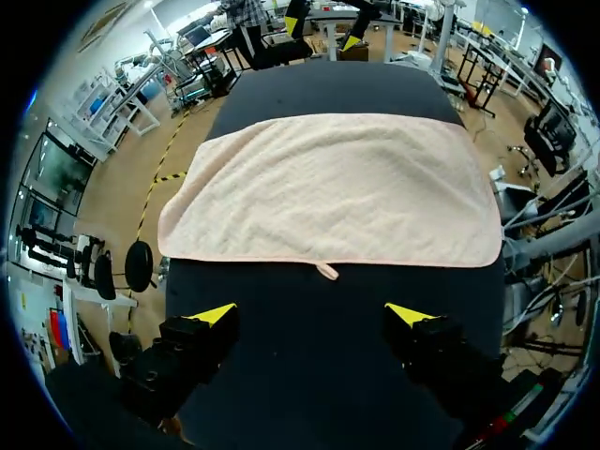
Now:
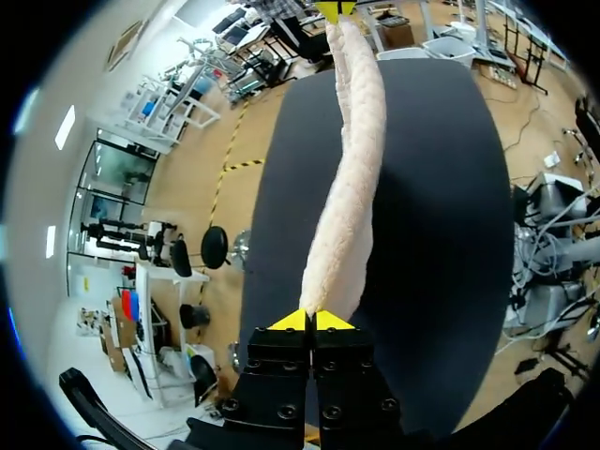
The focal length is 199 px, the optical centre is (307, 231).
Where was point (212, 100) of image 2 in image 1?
[155, 106]
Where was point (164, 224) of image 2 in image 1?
[92, 239]
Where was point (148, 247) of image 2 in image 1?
[76, 264]
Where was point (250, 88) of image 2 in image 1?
[195, 96]
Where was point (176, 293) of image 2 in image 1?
[105, 319]
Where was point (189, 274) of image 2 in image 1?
[113, 296]
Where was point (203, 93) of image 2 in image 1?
[149, 98]
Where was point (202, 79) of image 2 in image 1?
[151, 82]
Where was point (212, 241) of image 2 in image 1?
[136, 258]
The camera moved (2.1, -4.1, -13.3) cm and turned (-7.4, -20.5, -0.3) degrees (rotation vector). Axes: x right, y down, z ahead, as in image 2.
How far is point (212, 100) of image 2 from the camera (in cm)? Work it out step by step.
Match in image 1: (155, 106)
Lens distortion: too large to triangulate
Estimated depth: about 260.1 cm
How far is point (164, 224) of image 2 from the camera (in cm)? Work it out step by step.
Match in image 1: (92, 239)
Lens distortion: too large to triangulate
Estimated depth: about 211.6 cm
